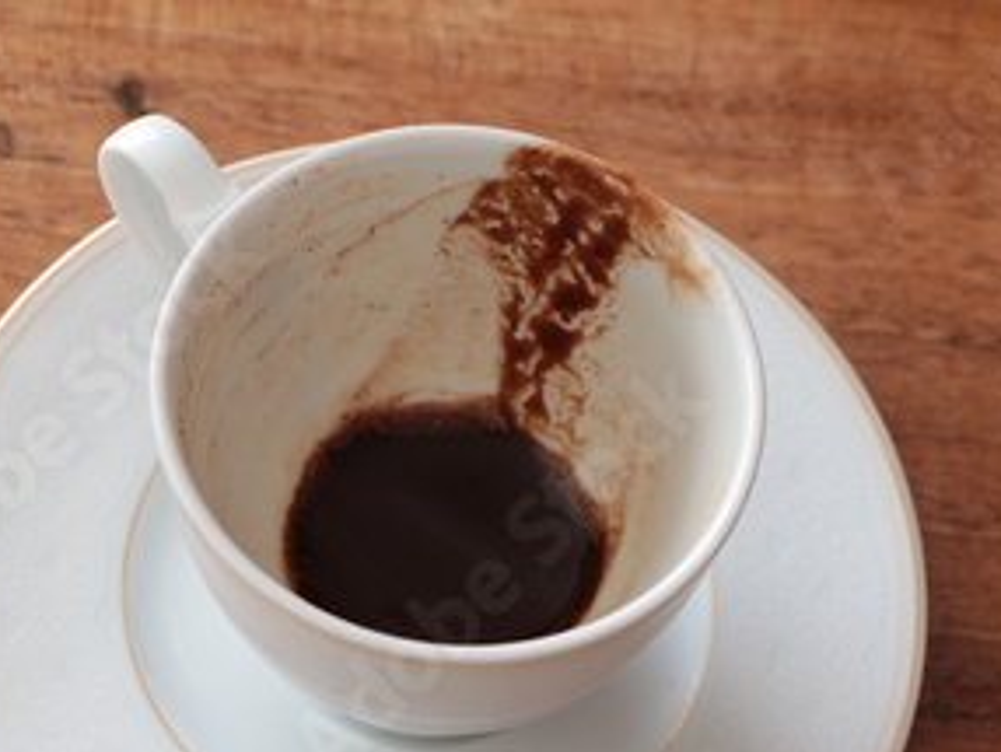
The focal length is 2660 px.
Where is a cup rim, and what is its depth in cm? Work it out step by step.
Location: (390, 641)
Edges: (159, 341), (726, 536)
Apparent span = sqrt((726 - 159)**2 + (536 - 341)**2) = 600 px
Actual span ~ 7.1 cm
Distance from the camera = focal length * actual span / apparent span = 2660 * 7.1 / 600 = 31.5 cm
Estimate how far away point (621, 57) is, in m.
0.42
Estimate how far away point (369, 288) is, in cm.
37.0
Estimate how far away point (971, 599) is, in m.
0.38
